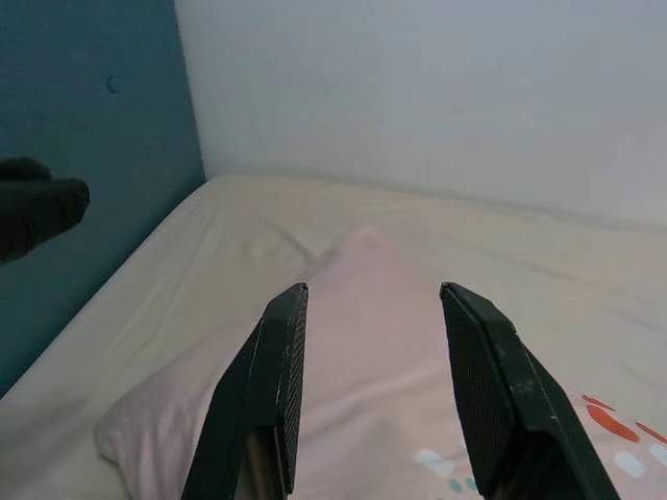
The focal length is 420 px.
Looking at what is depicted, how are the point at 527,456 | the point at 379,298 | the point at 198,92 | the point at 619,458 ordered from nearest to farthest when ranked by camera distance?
1. the point at 527,456
2. the point at 619,458
3. the point at 379,298
4. the point at 198,92

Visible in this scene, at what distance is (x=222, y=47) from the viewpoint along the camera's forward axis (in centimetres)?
80.0

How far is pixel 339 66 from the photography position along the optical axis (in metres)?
0.780

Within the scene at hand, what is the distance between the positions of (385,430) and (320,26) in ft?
2.294

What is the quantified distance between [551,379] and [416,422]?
24.4cm

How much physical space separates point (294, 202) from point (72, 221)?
2.209 feet

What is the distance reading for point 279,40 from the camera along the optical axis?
2.549 ft

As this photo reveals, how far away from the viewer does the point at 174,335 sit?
578mm

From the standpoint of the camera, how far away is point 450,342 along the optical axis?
103 millimetres

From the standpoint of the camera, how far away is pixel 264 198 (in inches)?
33.13

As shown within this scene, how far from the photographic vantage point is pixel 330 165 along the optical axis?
884 millimetres

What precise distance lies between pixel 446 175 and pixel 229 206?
17.16 inches

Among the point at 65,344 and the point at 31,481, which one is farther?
the point at 65,344

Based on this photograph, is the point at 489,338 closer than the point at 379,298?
Yes

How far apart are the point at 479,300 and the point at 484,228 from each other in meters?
0.738

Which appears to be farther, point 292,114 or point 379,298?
point 292,114

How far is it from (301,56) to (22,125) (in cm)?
46.9

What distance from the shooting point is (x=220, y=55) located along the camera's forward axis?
0.808 m

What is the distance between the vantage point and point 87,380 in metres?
0.519

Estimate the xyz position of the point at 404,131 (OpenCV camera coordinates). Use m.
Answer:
(0.137, -0.218, 0.818)

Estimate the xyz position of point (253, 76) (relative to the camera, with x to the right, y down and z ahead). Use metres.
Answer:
(-0.157, -0.325, 0.816)

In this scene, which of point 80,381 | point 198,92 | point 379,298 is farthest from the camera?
point 198,92

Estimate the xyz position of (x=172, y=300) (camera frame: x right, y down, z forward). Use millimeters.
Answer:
(-243, 84, 630)
